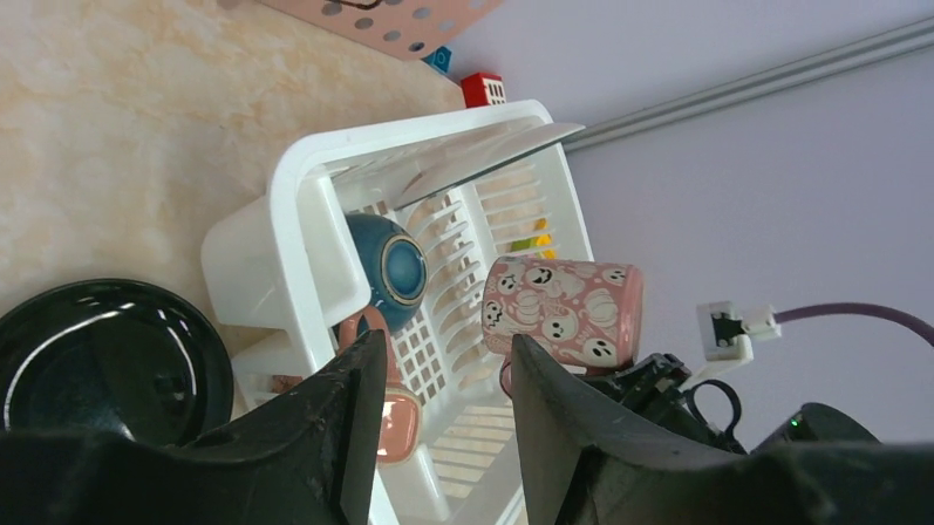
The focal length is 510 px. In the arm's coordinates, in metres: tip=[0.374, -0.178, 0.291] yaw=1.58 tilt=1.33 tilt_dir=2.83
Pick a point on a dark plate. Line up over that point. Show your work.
Dark plate: at (100, 358)
Spot straight below the gripper: (99, 391)
Gap right in the picture ~ -0.004 m
Gap up in the picture ~ 0.020 m
Picture right, in the arm's axes = (cos(yaw), sin(yaw)) = (cos(1.58), sin(1.58)) = (-0.009, 1.000)
Picture up, in the arm's axes = (-sin(yaw), cos(yaw)) = (-1.000, -0.009)
Move = gap right * picture right + gap up * picture up = -0.004 * (-0.009, 1.000) + 0.020 * (-1.000, -0.009) = (-0.020, -0.004) m
New position = tip + move = (0.374, -0.178) + (-0.020, -0.004) = (0.354, -0.182) m
Distance to move = sqrt((-0.020)**2 + (-0.004)**2) = 0.02040 m
Lined up before moving (within 0.02 m)? 0.02040 >= 0.02, so no
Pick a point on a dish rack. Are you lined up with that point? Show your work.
Dish rack: at (449, 495)
Spot straight below the gripper: (99, 391)
Gap right in the picture ~ 0.250 m
Gap up in the picture ~ -0.070 m
Picture right, in the arm's axes = (cos(yaw), sin(yaw)) = (cos(1.58), sin(1.58)) = (-0.009, 1.000)
Picture up, in the arm's axes = (-sin(yaw), cos(yaw)) = (-1.000, -0.009)
Move = gap right * picture right + gap up * picture up = 0.250 * (-0.009, 1.000) + (-0.070) * (-1.000, -0.009) = (0.068, 0.251) m
New position = tip + move = (0.374, -0.178) + (0.068, 0.251) = (0.442, 0.073) m
Distance to move = sqrt(0.068**2 + 0.251**2) = 0.260 m
Lined up (within 0.02 m)? 0.260 >= 0.02, so no
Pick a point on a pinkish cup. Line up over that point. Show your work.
Pinkish cup: at (566, 301)
Spot straight below the gripper: (99, 391)
Gap right in the picture ~ 0.238 m
Gap up in the picture ~ 0.076 m
Picture right, in the arm's axes = (cos(yaw), sin(yaw)) = (cos(1.58), sin(1.58)) = (-0.009, 1.000)
Picture up, in the arm's axes = (-sin(yaw), cos(yaw)) = (-1.000, -0.009)
Move = gap right * picture right + gap up * picture up = 0.238 * (-0.009, 1.000) + 0.076 * (-1.000, -0.009) = (-0.078, 0.237) m
New position = tip + move = (0.374, -0.178) + (-0.078, 0.237) = (0.296, 0.059) m
Distance to move = sqrt((-0.078)**2 + 0.237**2) = 0.250 m
Lined up before moving (within 0.02 m)? 0.250 >= 0.02, so no
